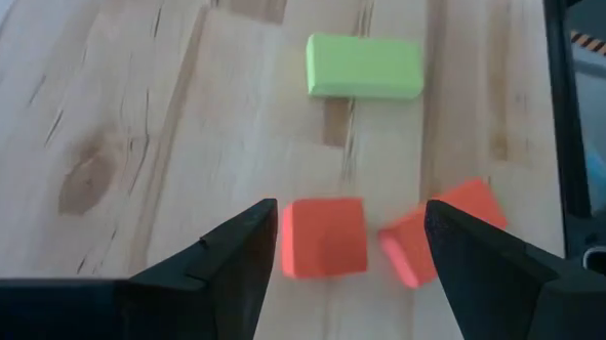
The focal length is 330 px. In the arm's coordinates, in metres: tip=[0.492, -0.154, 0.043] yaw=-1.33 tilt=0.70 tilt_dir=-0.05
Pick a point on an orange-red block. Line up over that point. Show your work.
Orange-red block: pixel (403, 241)
Spot straight below the gripper: (340, 224)
Offset right in the picture ≈ 0.033 m
Offset up in the picture ≈ -0.005 m
Picture right, in the arm's axes = (cos(yaw), sin(yaw)) = (cos(-1.33), sin(-1.33)) = (0.238, -0.971)
Picture up, in the arm's axes = (-sin(yaw), cos(yaw)) = (0.971, 0.238)
Move = offset right × picture right + offset up × picture up = 0.033 × (0.238, -0.971) + (-0.005) × (0.971, 0.238) = (0.003, -0.033) m
Goal = tip + move = (0.492, -0.154) + (0.003, -0.033) = (0.495, -0.187) m
Length of the move = √(0.003² + (-0.033)²) = 0.033 m
Lined up before the move (within 0.02 m)? 0.033 ≥ 0.02, so no
